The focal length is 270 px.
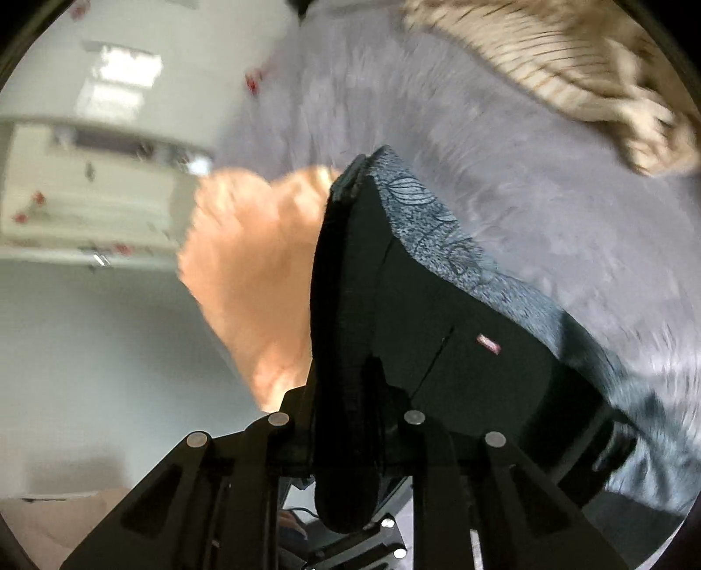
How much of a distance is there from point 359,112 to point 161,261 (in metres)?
1.328

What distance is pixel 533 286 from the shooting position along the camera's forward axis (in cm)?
19.1

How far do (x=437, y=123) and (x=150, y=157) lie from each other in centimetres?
351.7

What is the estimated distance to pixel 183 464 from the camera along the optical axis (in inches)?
2.24

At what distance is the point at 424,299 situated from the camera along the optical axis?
6.99 inches

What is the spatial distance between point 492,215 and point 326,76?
1.310ft

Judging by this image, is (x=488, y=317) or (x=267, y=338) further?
(x=267, y=338)

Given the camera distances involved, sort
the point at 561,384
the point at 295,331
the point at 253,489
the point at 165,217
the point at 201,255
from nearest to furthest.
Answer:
1. the point at 253,489
2. the point at 561,384
3. the point at 295,331
4. the point at 201,255
5. the point at 165,217

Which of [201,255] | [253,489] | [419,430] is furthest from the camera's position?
[201,255]

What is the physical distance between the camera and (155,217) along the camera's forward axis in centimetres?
255.8

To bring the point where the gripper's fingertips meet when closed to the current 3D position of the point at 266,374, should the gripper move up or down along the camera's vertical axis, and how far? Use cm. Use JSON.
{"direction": "down", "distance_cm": 7.0}

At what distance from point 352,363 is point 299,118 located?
45.1 cm

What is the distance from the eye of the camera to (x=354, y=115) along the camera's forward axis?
0.324 meters

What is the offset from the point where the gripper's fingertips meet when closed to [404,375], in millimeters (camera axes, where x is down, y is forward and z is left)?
(16, 53, -41)

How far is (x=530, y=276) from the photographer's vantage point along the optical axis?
0.193m

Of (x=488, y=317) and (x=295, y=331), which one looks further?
(x=295, y=331)

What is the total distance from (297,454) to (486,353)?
0.153 m

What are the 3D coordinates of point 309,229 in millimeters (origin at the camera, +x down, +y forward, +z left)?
(-92, 341, 45)

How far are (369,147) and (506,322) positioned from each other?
264 millimetres

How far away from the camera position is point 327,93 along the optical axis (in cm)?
35.9

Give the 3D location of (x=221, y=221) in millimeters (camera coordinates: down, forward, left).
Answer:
(-160, 491, 251)

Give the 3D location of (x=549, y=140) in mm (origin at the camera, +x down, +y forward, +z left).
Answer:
(-156, 170, -199)

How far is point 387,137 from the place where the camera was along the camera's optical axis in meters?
0.289

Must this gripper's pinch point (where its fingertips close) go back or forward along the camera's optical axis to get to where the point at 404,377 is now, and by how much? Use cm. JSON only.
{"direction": "forward", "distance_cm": 5.3}

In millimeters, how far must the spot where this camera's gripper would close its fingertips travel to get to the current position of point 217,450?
75

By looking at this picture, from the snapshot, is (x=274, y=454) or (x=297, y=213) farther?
(x=297, y=213)

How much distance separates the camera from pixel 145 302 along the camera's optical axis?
1.005 m
